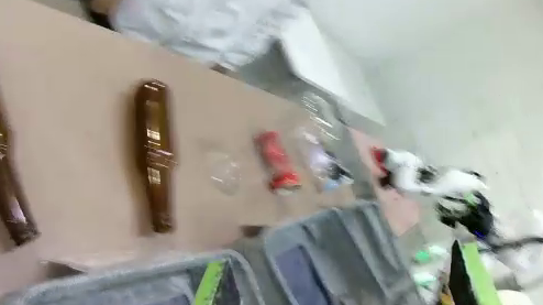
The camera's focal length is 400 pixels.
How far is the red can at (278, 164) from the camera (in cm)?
76.8
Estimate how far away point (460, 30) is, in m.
3.44
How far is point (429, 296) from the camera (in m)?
1.96
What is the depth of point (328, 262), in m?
0.74
